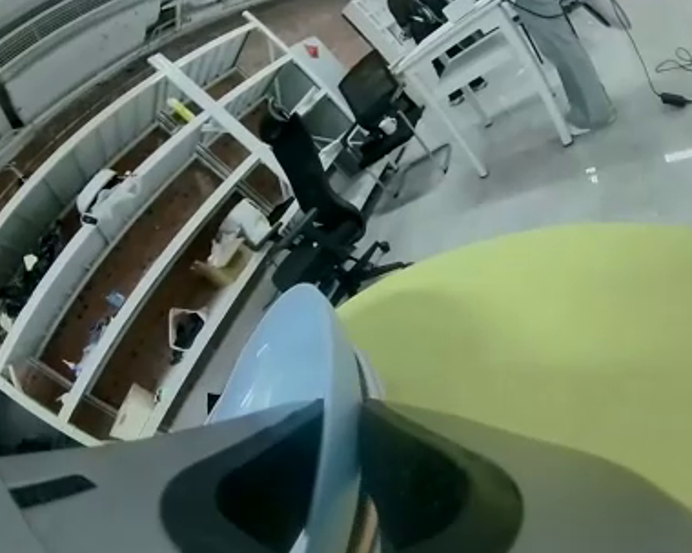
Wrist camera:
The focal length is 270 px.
How far do you reckon the point at <254, 55> is from the point at <361, 268>? [m]
approx. 2.65 m
Which one is closer up, the point at <390, 168> or the point at <472, 177>?
the point at <472, 177>
From where the camera stands, is the point at <361, 268> or the point at <443, 128> closer?
the point at <361, 268>
Distance from camera to the point at <254, 55> minus distance to the point at <317, 80>: what is it? [m]
approx. 0.31 m
Depth estimate for the point at <496, 80>, please. [m]
approx. 2.10 m
